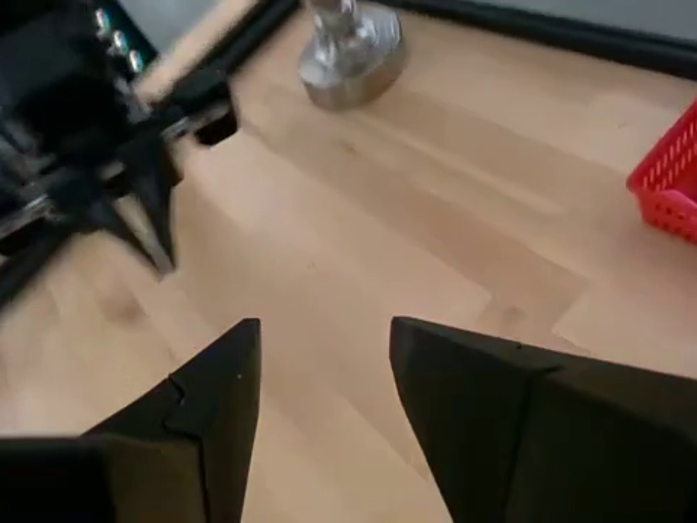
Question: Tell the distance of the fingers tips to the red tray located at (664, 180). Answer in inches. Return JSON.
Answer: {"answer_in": 13.6}

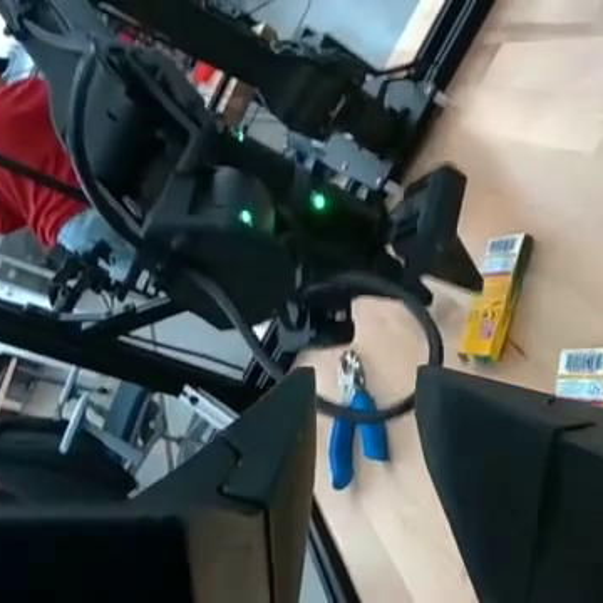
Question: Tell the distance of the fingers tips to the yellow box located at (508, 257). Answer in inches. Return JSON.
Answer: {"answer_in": 12.9}

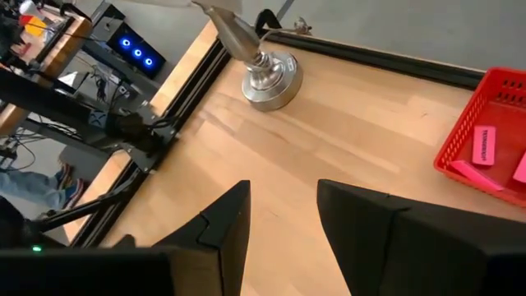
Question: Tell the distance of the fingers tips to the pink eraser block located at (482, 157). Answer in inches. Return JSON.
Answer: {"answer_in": 13.8}

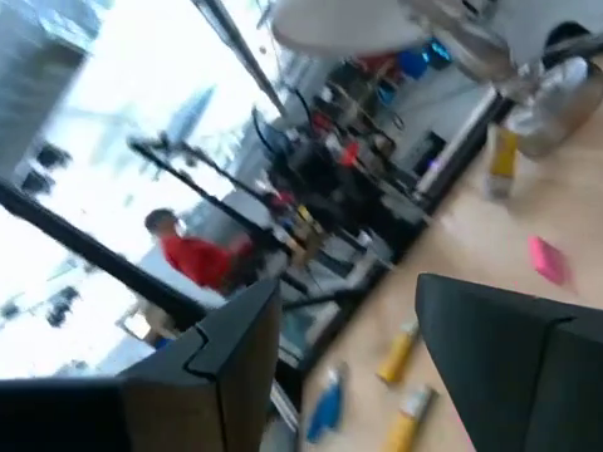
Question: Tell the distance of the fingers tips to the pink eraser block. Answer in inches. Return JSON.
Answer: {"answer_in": 13.0}

